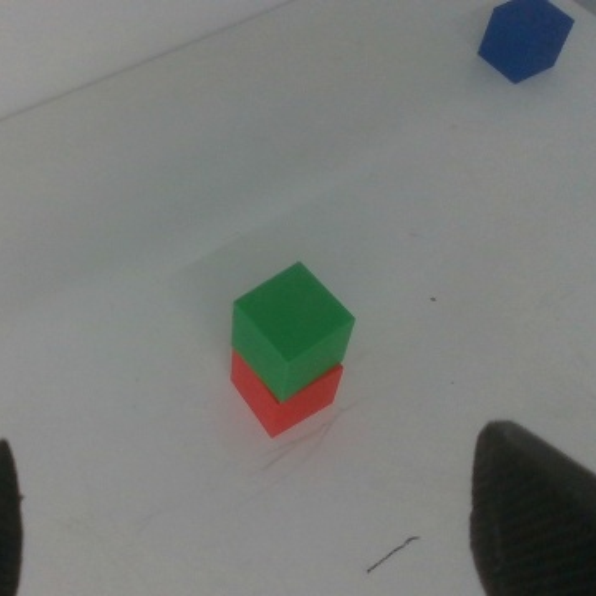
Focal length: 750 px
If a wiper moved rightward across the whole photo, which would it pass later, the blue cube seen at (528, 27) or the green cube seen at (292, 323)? the blue cube
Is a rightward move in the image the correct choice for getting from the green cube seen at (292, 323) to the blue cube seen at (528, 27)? yes
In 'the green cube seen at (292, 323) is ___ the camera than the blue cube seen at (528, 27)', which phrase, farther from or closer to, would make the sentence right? closer to
